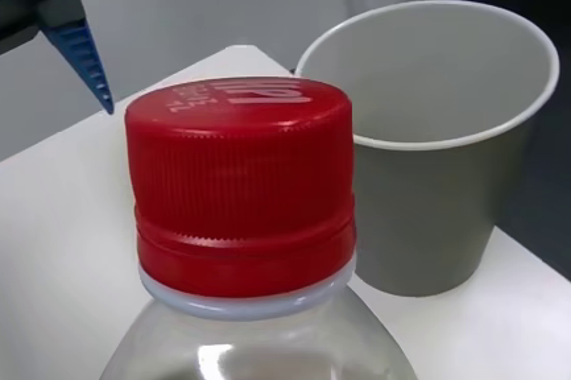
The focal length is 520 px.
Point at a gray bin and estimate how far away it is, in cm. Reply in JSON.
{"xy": [433, 152], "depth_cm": 36.9}
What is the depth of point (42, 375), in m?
0.58
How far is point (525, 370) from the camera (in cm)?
48.5
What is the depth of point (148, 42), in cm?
176.8
